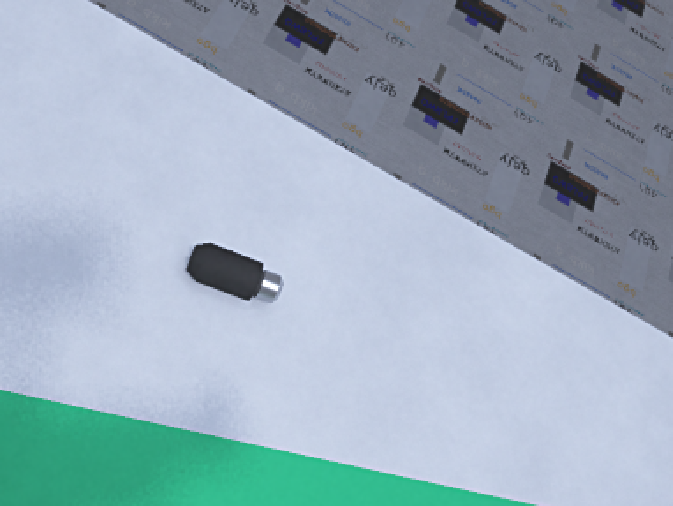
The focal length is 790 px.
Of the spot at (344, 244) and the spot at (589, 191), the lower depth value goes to the spot at (344, 244).
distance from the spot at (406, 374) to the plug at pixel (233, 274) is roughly 116 millimetres
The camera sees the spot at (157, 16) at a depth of 1367 millimetres.
